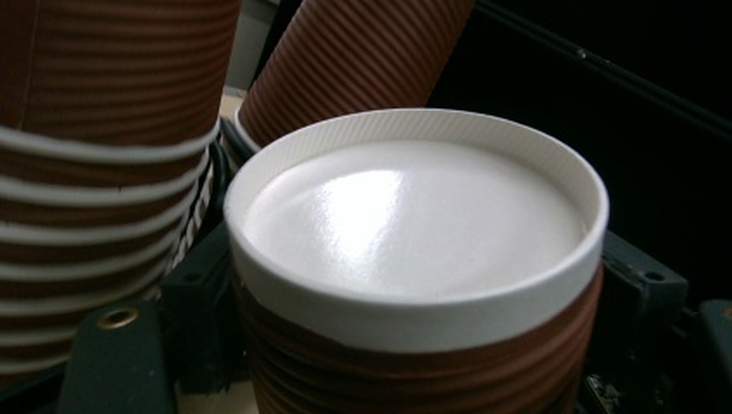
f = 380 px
Q: camera to the point at 195,176 distance pls
Options: 51.7 cm | 26.1 cm | 6.7 cm | 13.2 cm
A: 13.2 cm
Q: Quick check: how far is the point at 195,176 from the point at 563,157?
Options: 11.5 cm | 17.8 cm | 7.5 cm | 27.4 cm
A: 11.5 cm
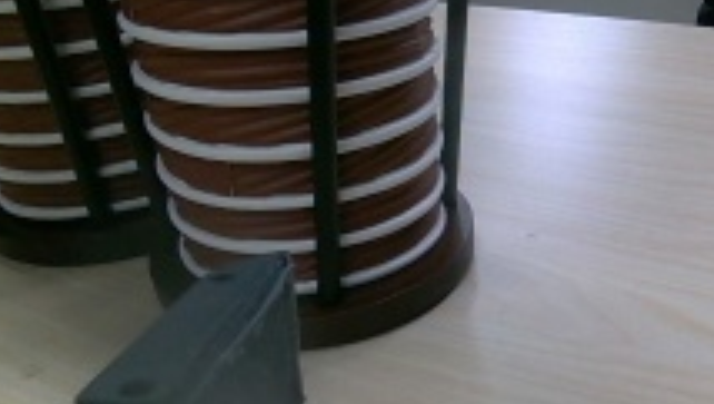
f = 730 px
Q: camera to the point at 205,71 distance pls
Options: 36.7 cm | 19.1 cm
A: 19.1 cm
Q: Quick check: how far is the point at 248,71 from the point at 261,145?
A: 1.9 cm
